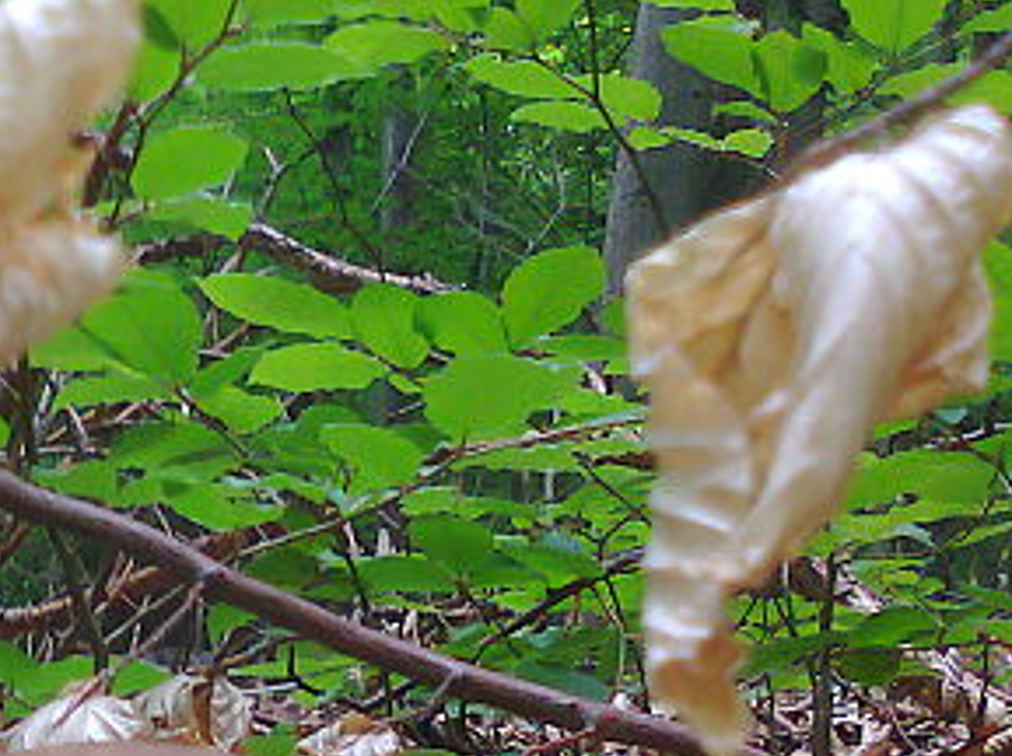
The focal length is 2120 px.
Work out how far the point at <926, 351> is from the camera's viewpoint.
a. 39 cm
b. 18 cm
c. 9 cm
b
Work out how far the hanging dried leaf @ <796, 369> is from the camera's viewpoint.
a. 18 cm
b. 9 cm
a
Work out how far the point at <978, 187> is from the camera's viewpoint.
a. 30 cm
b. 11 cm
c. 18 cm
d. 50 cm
c
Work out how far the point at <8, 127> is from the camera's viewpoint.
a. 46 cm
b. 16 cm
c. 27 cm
b
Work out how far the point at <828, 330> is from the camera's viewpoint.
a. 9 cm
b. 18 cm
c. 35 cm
b
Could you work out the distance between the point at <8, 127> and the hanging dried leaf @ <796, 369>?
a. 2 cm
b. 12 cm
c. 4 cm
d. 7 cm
d
